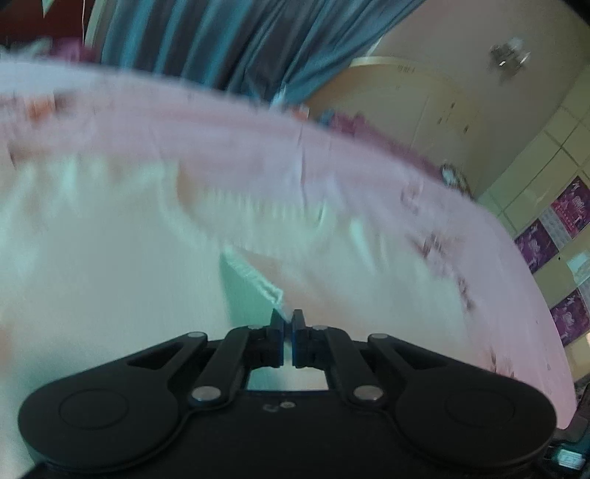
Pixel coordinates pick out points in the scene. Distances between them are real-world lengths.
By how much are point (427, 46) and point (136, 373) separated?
1.893 metres

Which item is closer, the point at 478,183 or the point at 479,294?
the point at 479,294

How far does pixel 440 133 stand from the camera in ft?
5.444

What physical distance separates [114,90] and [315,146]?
0.297 metres

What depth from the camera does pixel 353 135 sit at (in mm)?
1483

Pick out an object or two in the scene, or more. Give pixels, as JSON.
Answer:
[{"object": "garment", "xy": [258, 276]}]

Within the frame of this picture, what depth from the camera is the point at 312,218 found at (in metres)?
0.275

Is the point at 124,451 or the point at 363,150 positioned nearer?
the point at 124,451

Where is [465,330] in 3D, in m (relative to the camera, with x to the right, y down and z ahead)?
(0.245, 0.109, 0.310)

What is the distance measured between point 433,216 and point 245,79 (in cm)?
121.1

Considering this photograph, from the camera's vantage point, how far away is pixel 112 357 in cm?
11.9

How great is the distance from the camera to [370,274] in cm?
26.2

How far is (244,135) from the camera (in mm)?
315

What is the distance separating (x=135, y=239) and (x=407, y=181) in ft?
1.626

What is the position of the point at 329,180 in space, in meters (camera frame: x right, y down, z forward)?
(0.054, -0.093, 0.348)

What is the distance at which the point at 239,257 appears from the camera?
20.1cm

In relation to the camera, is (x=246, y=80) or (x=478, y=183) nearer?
(x=246, y=80)

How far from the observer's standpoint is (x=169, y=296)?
158mm
